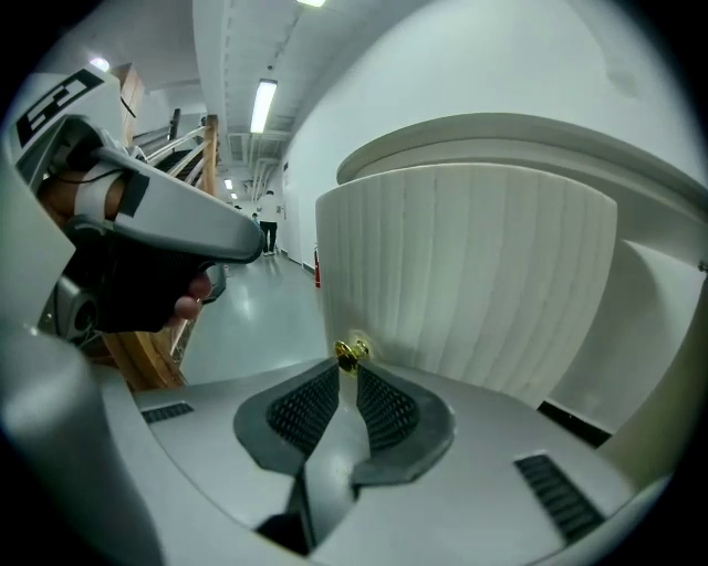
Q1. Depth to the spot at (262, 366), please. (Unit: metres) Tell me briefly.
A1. Estimated at 0.77 meters.

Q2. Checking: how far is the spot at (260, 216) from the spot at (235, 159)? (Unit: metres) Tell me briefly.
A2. Roughly 1.47 meters.

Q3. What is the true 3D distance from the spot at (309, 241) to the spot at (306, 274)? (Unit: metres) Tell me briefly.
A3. Roughly 0.47 meters in a straight line.

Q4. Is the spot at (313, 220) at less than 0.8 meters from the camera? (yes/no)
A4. No

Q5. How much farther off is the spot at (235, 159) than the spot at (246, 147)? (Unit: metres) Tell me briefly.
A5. Estimated 0.41 meters.

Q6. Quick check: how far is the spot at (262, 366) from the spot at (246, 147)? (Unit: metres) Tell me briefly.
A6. Around 3.73 meters, point to point.

